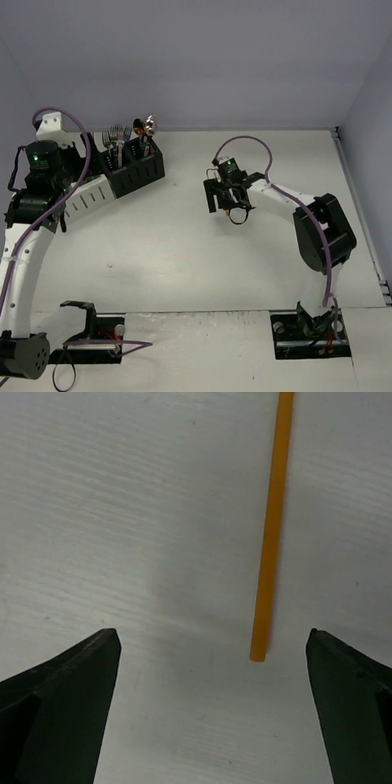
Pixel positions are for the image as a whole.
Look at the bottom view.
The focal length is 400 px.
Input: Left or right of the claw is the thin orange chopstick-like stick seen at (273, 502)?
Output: right
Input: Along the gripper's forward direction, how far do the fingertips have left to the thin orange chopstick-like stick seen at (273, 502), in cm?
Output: about 4.7 cm
